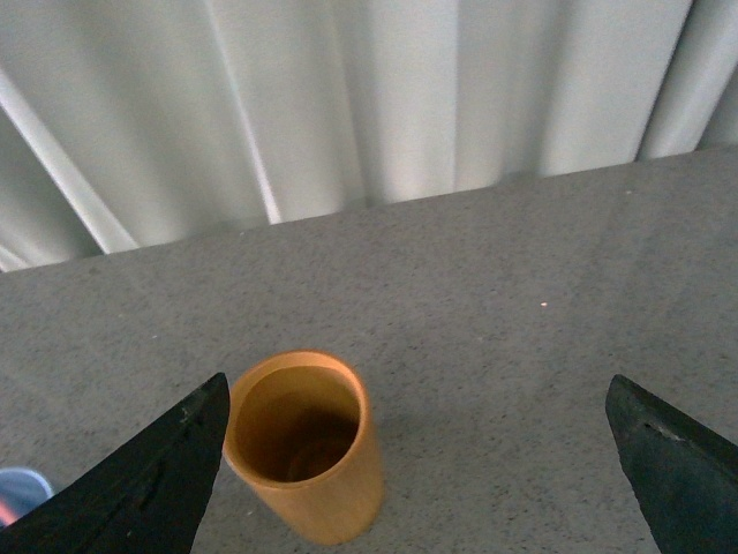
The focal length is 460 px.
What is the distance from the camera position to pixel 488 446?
35.1 cm

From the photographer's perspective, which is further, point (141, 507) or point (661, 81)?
point (661, 81)

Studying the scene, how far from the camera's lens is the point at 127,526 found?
6.7cm

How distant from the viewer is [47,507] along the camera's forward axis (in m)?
0.064

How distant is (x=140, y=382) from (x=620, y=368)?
425 mm

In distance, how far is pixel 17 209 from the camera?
19.06 inches

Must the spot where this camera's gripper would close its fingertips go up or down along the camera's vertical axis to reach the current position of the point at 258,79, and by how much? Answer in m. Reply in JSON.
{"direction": "up", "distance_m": 0.207}

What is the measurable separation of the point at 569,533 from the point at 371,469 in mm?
154

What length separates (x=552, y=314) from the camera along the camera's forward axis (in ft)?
1.385

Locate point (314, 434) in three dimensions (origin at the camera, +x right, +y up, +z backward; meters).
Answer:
(-0.041, -0.112, -0.338)

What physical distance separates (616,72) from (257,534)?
0.536 m

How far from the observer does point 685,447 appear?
0.076m

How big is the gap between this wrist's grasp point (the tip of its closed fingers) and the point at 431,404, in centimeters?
29.1

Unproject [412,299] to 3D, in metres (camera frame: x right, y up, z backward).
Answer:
(0.042, -0.016, -0.450)

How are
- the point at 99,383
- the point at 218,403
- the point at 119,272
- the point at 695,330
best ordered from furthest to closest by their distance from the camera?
the point at 119,272, the point at 99,383, the point at 695,330, the point at 218,403

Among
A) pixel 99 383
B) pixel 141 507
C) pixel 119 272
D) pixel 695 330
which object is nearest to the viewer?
pixel 141 507

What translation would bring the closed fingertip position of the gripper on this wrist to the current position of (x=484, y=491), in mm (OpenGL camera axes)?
(76, -129, -231)

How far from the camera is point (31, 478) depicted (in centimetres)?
26.3

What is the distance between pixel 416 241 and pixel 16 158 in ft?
1.378

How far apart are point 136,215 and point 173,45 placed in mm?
187

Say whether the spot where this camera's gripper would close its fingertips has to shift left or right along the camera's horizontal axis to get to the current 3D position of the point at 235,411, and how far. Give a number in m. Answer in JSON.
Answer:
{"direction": "left", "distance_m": 0.081}

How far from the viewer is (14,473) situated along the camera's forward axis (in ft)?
0.865

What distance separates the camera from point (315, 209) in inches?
21.47

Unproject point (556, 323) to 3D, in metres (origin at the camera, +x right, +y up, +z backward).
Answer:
(0.169, -0.037, -0.416)

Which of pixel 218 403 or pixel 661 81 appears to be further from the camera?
pixel 661 81

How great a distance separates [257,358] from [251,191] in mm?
217

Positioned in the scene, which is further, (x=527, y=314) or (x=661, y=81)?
(x=661, y=81)
